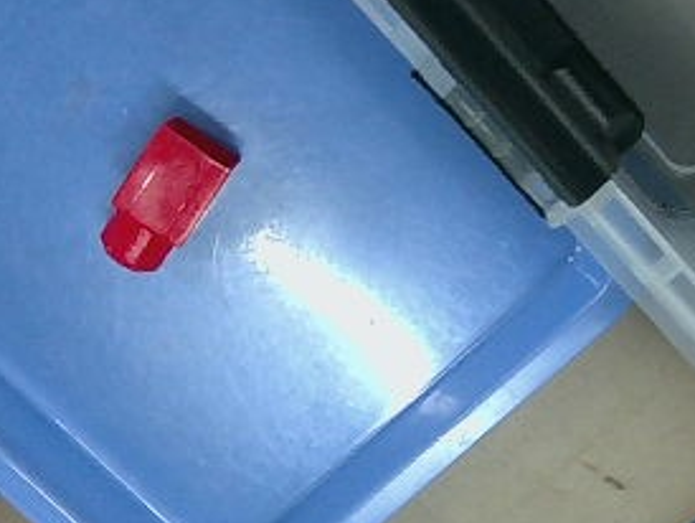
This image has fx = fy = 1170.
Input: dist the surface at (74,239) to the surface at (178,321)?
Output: 0.053 m
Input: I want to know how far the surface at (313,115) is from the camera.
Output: 0.476 m
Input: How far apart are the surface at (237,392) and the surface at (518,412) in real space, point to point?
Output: 0.121 m
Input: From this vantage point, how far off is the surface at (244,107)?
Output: 0.476 m
